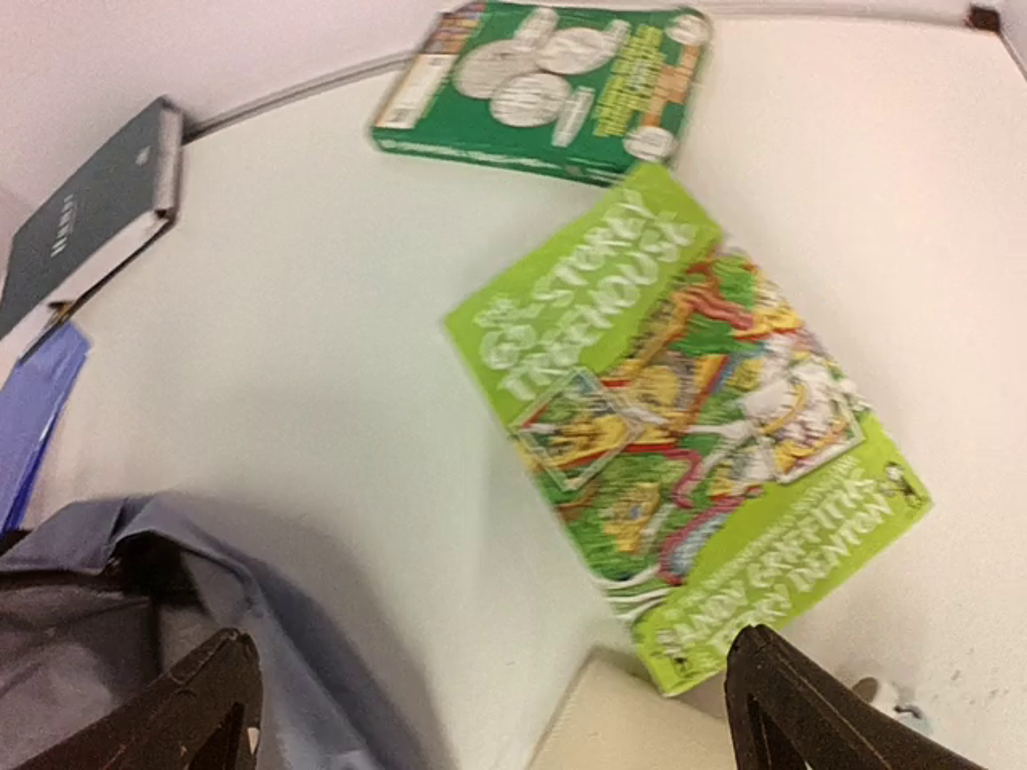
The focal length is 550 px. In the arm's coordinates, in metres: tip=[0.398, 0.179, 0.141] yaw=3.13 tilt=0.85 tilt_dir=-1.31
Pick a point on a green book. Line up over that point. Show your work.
Green book: at (722, 477)
Going straight down, the gripper lands at: (603, 610)
Offset right in the image ~ 0.052 m
Offset up in the image ~ 0.051 m
Image right, in the arm's axes = (cos(yaw), sin(yaw)) = (cos(3.13), sin(3.13)) = (-1.000, 0.012)
Image up, in the arm's axes = (-sin(yaw), cos(yaw)) = (-0.012, -1.000)
Move = offset right * image right + offset up * image up = 0.052 * (-1.000, 0.012) + 0.051 * (-0.012, -1.000) = (-0.053, -0.050) m
New position = tip + move = (0.398, 0.179) + (-0.053, -0.050) = (0.345, 0.129) m
Length of the move = sqrt((-0.053)**2 + (-0.050)**2) = 0.073 m
Lined up before moving (within 0.02 m)? 0.073 >= 0.02, so no
